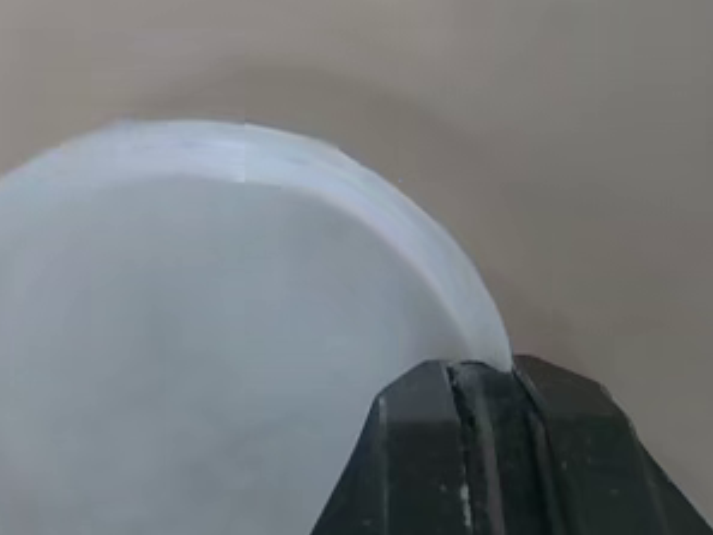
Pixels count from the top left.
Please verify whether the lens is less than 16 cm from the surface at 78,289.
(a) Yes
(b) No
a

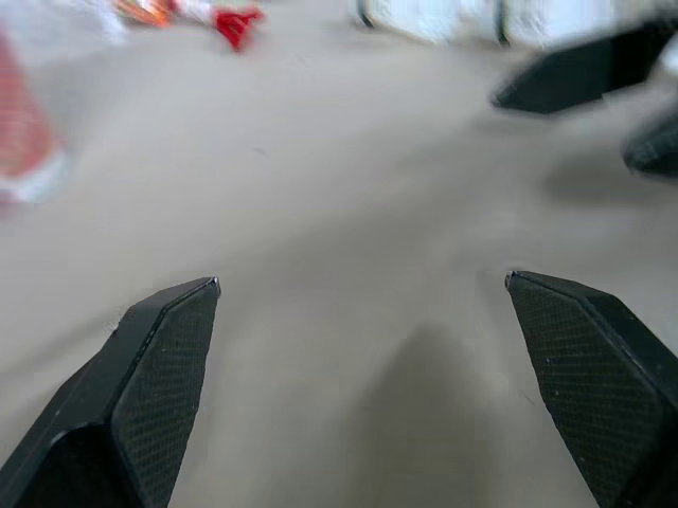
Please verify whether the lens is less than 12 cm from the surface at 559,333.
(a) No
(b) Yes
b

